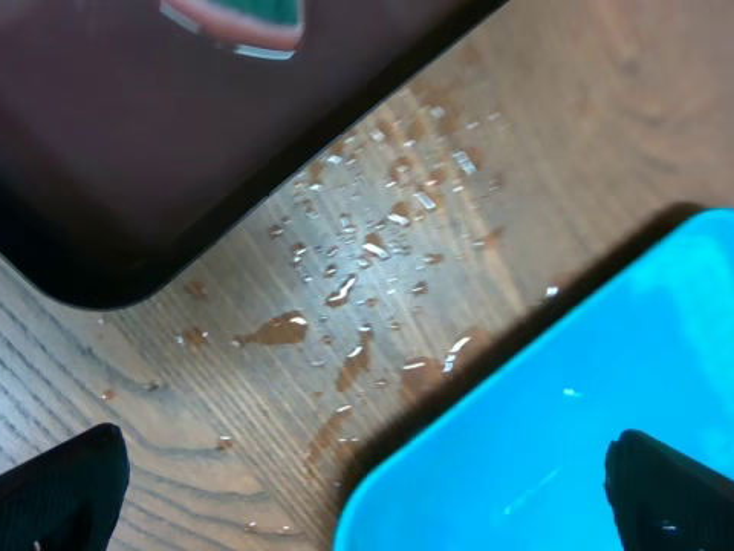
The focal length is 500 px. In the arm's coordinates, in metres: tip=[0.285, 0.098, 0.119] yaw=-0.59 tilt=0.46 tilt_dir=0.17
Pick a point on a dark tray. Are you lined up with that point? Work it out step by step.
Dark tray: at (89, 282)
Going straight down, the gripper lands at: (264, 312)
Gap right in the picture ~ -0.065 m
Gap up in the picture ~ 0.018 m
Picture right, in the arm's axes = (cos(yaw), sin(yaw)) = (cos(-0.59), sin(-0.59)) = (0.831, -0.556)
Picture up, in the arm's axes = (-sin(yaw), cos(yaw)) = (0.556, 0.831)
Move = gap right * picture right + gap up * picture up = -0.065 * (0.831, -0.556) + 0.018 * (0.556, 0.831) = (-0.044, 0.051) m
Target = tip + move = (0.285, 0.098) + (-0.044, 0.051) = (0.241, 0.149) m
Distance to move = sqrt((-0.044)**2 + 0.051**2) = 0.067 m
Lined up (within 0.02 m)? 0.067 >= 0.02, so no
